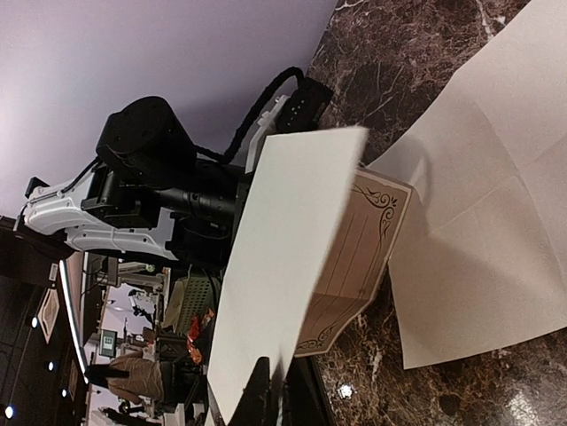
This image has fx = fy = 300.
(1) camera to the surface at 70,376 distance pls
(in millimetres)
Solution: 3642 millimetres
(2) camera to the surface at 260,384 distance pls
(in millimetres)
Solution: 75 millimetres
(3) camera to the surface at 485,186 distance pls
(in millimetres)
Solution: 162 millimetres
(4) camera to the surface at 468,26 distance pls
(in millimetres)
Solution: 179 millimetres
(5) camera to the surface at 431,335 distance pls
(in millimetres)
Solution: 179 millimetres
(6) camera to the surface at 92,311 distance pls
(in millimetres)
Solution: 826 millimetres
